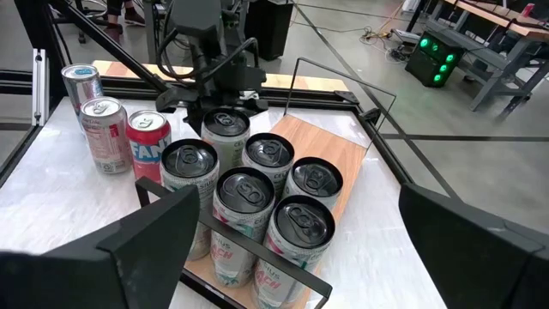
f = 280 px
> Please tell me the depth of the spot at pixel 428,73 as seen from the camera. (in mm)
3193 millimeters.
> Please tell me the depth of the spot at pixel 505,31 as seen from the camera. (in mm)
2863 millimeters.
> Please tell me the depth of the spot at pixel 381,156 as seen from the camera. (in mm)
664 millimeters.
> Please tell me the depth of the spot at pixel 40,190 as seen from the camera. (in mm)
435 millimeters.
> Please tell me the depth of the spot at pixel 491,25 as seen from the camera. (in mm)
2975 millimeters.
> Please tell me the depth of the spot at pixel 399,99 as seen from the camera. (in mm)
2840 millimeters.
